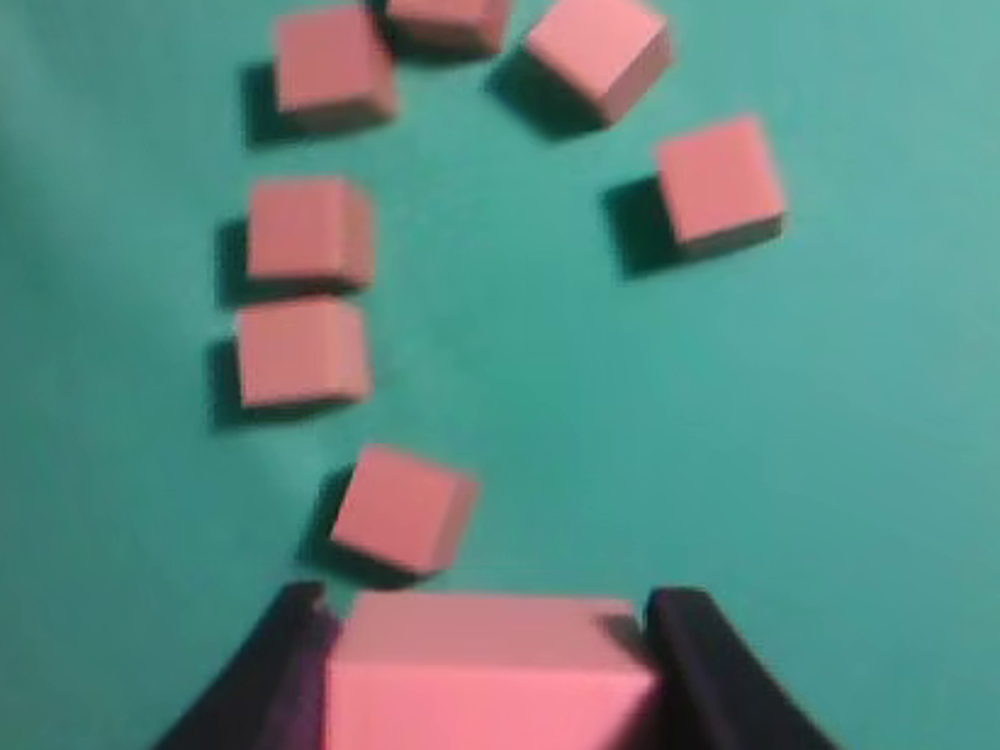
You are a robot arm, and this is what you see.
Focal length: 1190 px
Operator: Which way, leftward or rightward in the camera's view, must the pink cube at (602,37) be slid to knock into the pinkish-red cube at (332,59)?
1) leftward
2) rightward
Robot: 1
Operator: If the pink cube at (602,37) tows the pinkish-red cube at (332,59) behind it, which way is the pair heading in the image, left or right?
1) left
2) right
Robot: 2
